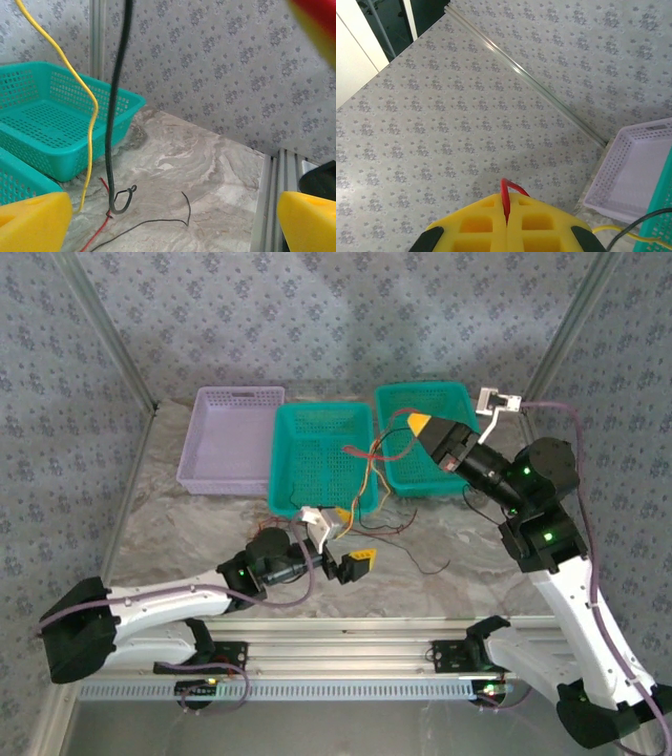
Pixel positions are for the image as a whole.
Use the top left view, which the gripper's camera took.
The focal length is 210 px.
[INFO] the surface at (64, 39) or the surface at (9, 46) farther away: The surface at (64, 39).
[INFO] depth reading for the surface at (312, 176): 31.5 cm.
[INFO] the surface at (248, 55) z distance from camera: 57.4 cm.
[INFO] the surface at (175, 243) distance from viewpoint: 31.4 cm.
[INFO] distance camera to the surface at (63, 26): 64.5 cm.
